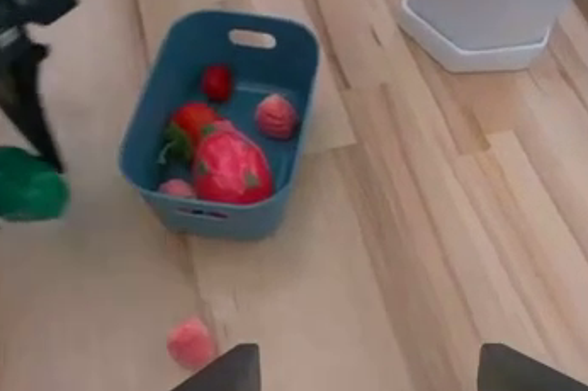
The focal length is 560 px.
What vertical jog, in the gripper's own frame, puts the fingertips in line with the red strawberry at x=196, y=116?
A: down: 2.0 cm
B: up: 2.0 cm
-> B
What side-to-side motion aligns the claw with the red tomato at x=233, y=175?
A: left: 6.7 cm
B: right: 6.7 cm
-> A
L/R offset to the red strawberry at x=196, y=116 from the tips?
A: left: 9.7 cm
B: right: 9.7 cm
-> A
